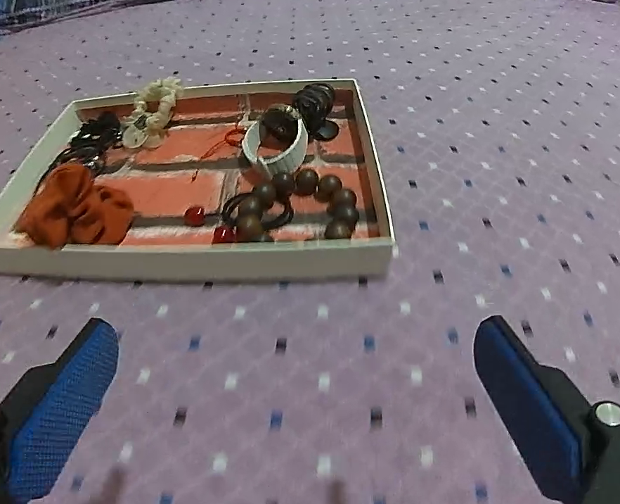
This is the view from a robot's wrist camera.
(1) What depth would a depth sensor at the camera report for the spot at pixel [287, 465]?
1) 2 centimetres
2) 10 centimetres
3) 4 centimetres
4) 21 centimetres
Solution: 4)
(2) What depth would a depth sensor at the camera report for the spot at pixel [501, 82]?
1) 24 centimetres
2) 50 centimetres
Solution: 2)
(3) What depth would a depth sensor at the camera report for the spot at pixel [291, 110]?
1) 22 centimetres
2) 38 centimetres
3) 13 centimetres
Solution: 2)
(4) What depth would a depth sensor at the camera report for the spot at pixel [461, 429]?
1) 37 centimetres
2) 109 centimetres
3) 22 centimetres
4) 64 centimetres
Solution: 3)
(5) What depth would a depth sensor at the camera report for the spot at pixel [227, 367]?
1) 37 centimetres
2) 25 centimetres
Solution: 2)
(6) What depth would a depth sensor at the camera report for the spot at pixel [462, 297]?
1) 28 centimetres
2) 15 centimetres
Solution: 1)
